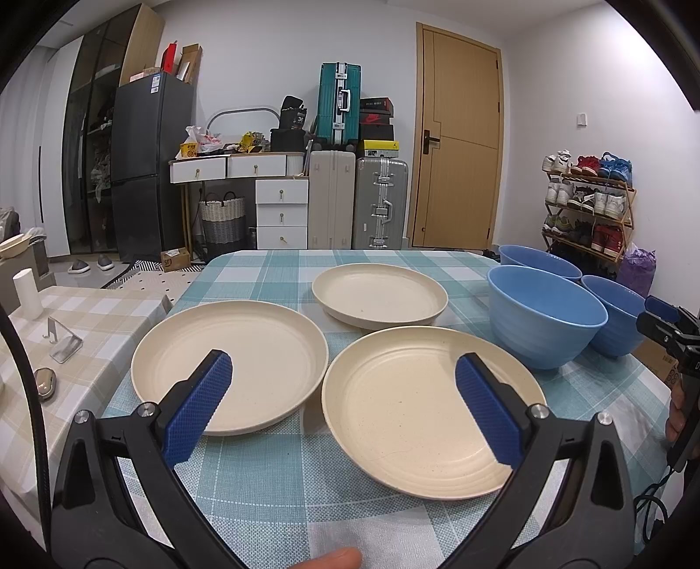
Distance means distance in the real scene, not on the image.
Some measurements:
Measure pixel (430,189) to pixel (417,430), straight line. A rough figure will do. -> 266 cm
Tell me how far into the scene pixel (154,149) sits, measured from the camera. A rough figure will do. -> 159 cm
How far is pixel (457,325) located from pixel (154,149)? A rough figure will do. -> 233 cm
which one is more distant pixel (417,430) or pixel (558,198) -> pixel (558,198)
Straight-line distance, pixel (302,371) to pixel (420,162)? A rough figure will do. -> 259 cm
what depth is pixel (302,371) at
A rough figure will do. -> 28 cm
